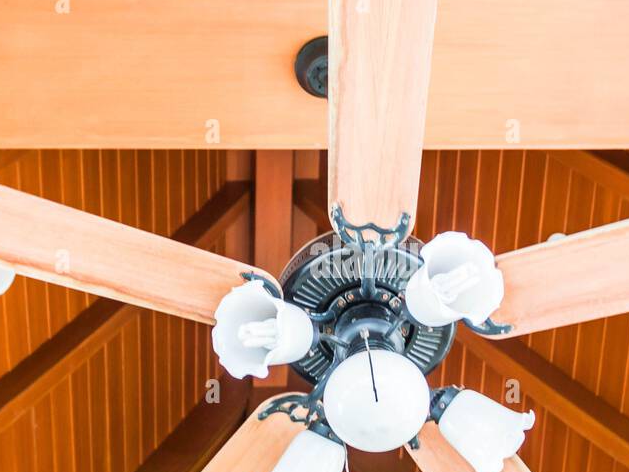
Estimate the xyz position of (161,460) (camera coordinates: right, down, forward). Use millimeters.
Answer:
(-863, 1267, 6076)

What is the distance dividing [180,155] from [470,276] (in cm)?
426

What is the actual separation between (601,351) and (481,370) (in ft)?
2.61

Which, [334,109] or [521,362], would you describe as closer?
[334,109]

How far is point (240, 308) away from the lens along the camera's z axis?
197cm

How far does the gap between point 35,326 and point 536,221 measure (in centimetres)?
257

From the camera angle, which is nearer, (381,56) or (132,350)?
(381,56)

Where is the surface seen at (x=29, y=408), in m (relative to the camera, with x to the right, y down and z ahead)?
(-1.34, 0.81, 5.11)

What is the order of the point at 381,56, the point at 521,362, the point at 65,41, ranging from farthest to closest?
the point at 521,362
the point at 65,41
the point at 381,56

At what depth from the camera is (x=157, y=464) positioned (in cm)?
604

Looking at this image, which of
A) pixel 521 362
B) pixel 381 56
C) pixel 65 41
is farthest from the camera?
pixel 521 362

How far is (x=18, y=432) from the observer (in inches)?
202

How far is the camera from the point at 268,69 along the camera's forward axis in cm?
316

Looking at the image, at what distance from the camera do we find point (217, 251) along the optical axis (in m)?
6.20

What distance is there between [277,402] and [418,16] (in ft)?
2.70

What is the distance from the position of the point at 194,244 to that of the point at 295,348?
13.4ft

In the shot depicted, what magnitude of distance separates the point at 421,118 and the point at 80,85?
152cm

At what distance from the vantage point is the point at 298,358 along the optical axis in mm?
1985

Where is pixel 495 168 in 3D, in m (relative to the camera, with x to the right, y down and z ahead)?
(0.96, -0.36, 5.75)

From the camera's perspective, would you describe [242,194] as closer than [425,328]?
No

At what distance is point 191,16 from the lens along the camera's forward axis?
3.14 metres

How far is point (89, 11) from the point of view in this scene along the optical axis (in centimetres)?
312

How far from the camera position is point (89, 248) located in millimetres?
1991
